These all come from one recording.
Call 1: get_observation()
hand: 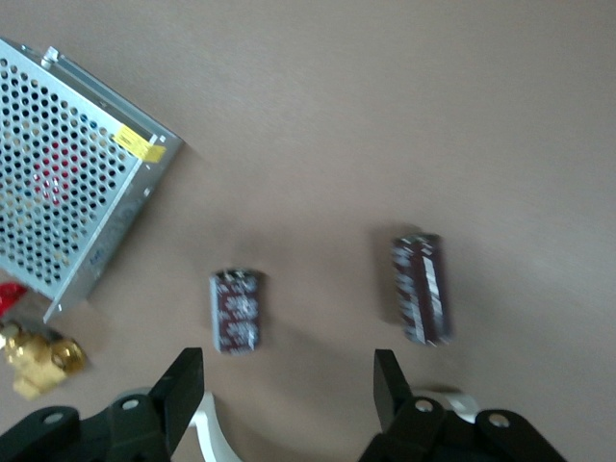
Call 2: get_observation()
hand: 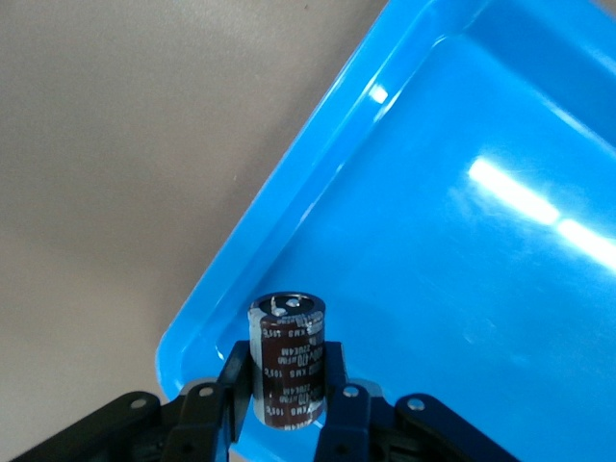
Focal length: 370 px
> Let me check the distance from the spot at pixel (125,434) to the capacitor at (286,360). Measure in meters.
I'd say 0.056 meters.
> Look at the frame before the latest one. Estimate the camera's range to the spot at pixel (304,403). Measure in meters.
It's 0.260 meters away.
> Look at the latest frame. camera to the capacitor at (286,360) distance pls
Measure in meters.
Roughly 0.137 meters.
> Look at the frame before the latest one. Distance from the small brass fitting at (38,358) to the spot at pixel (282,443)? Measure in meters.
approx 0.172 meters
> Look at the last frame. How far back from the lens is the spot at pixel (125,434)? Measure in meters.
Estimated at 0.099 meters.
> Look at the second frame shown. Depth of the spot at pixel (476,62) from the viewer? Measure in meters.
It's roughly 0.168 meters from the lens.
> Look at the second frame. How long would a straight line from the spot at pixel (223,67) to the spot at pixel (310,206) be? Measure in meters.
My estimate is 0.082 meters.
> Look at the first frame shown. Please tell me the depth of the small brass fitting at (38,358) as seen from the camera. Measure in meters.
The small brass fitting at (38,358) sits about 0.238 meters away.
